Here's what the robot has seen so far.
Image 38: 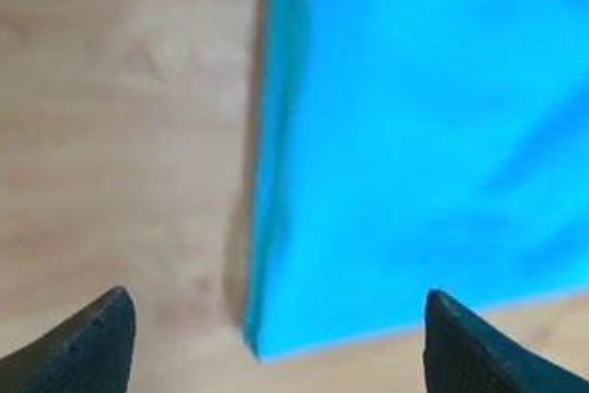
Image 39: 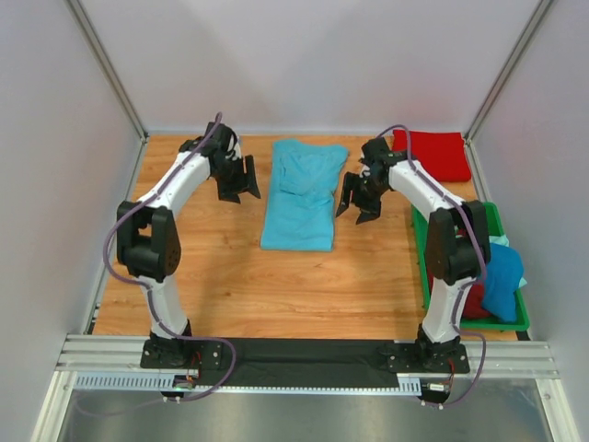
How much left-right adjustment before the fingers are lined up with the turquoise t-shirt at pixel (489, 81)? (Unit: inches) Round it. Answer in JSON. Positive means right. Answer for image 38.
{"right_in": 3}
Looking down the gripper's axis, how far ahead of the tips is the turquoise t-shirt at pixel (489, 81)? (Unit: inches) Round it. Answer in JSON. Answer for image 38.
{"estimate_in": 5}
